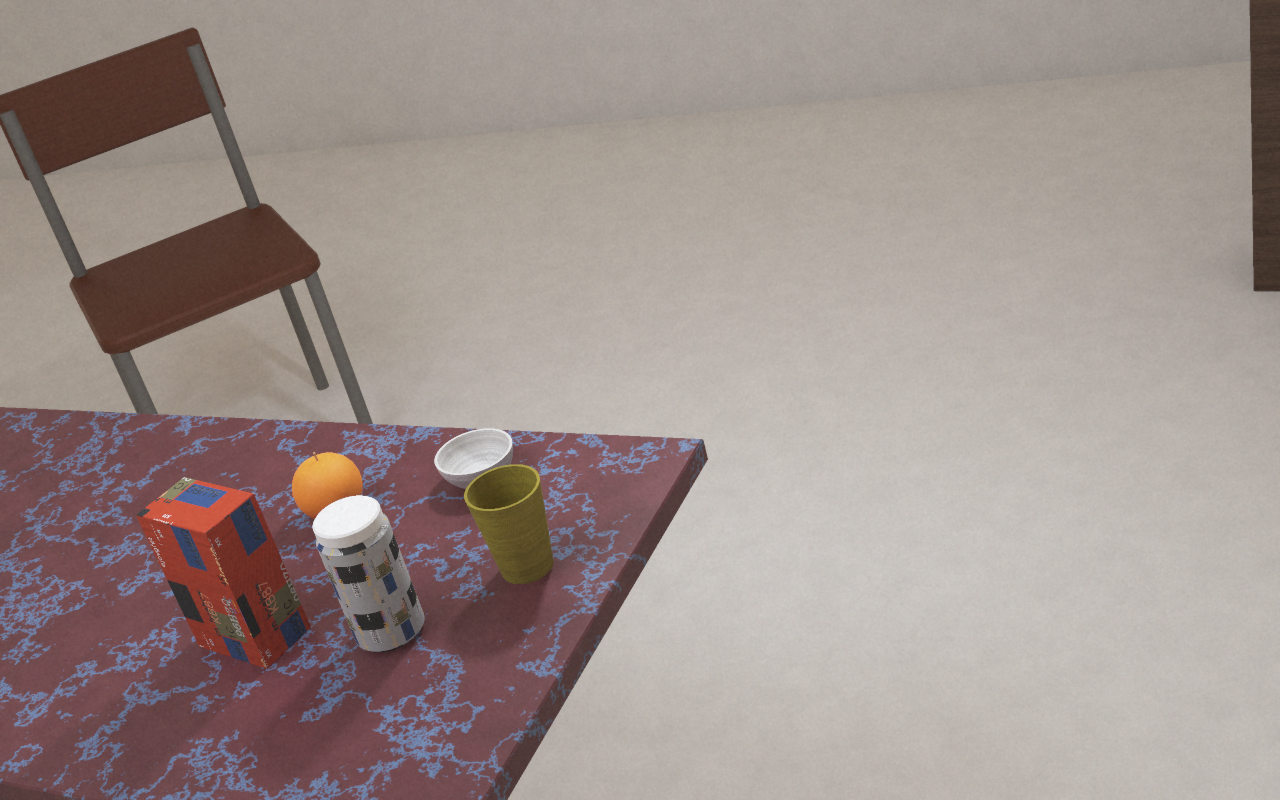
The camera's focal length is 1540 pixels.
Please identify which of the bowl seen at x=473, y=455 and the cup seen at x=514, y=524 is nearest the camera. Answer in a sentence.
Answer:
That would be the cup.
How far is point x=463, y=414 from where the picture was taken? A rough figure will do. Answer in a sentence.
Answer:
The depth is 3.3 m.
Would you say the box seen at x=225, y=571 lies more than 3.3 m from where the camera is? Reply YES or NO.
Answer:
NO.
